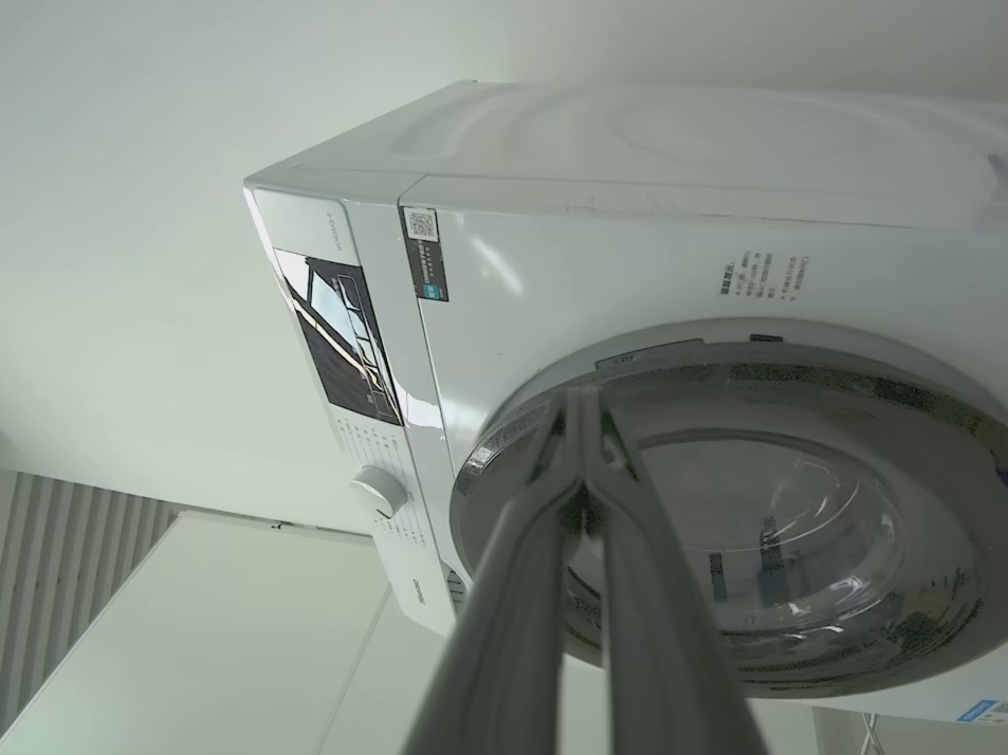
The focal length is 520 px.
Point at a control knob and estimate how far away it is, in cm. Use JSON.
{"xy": [377, 493], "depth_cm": 50.9}
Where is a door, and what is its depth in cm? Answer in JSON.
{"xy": [1006, 488], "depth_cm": 32.7}
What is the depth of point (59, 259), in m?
1.160
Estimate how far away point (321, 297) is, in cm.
40.1
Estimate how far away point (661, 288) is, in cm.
33.2
